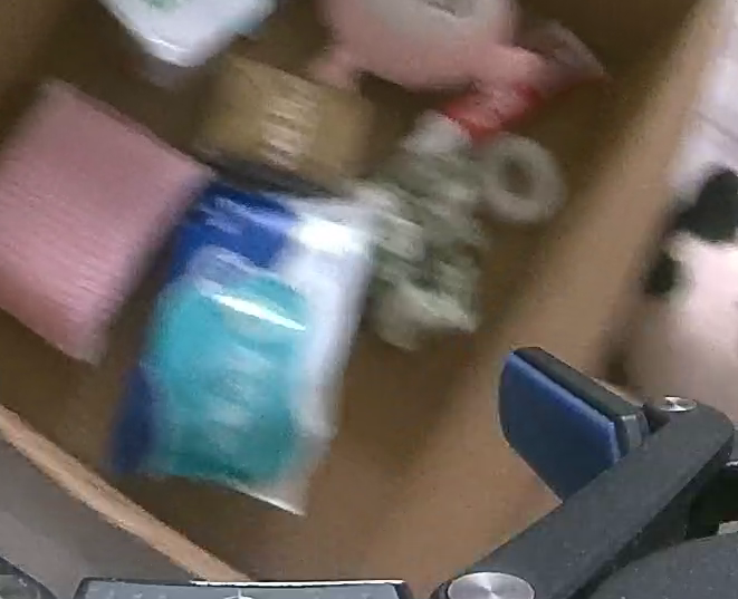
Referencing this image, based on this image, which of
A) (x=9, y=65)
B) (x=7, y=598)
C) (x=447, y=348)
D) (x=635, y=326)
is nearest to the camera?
(x=7, y=598)

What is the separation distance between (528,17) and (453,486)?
10.97 inches

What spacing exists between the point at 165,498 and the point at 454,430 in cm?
13.0

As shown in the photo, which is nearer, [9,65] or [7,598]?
[7,598]

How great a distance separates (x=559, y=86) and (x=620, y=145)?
7.0 centimetres

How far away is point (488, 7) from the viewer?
0.384m

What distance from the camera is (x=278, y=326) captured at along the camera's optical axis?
334 mm

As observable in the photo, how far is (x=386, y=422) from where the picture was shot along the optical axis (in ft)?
1.267

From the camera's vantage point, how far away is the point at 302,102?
384mm

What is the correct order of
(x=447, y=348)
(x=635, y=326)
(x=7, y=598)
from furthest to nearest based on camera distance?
1. (x=447, y=348)
2. (x=635, y=326)
3. (x=7, y=598)

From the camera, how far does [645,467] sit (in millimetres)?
84

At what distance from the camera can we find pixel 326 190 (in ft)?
1.242

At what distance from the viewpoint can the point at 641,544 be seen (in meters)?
0.073

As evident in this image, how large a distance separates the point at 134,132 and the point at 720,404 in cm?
28.7

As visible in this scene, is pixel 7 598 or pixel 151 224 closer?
pixel 7 598

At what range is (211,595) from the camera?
64mm

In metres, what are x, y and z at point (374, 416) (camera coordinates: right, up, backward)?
(0.003, -0.054, -0.385)

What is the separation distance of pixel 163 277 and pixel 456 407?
0.147 meters

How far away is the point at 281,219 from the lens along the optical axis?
0.354 meters

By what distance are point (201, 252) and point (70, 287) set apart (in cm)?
5.6

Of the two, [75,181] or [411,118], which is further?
[411,118]

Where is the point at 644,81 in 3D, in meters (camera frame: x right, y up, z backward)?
(0.148, 0.109, -0.415)

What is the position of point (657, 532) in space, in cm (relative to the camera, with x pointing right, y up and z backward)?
(2.8, -2.3, -7.5)
